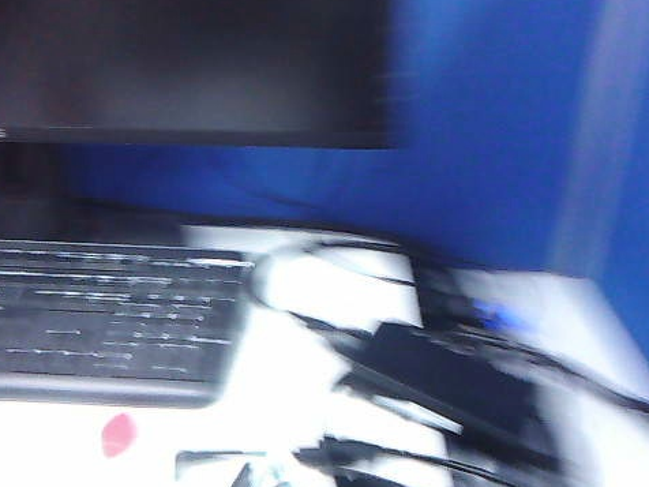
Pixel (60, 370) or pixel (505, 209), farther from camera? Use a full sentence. Checking pixel (60, 370) against pixel (505, 209), the farther from the camera turns out to be pixel (505, 209).
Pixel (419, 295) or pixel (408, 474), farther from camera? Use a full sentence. Checking pixel (419, 295) against pixel (408, 474), the farther from the camera turns out to be pixel (419, 295).
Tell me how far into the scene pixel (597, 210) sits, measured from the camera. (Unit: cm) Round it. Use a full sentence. The depth at pixel (597, 210) is 60 cm.
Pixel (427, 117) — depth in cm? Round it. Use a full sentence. From the viewpoint of this photo, pixel (427, 117) is 58 cm away.
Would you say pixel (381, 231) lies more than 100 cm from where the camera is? no
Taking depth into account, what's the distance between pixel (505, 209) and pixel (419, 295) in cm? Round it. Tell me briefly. Straight-line distance, pixel (505, 209) to pixel (419, 295): 14 cm.
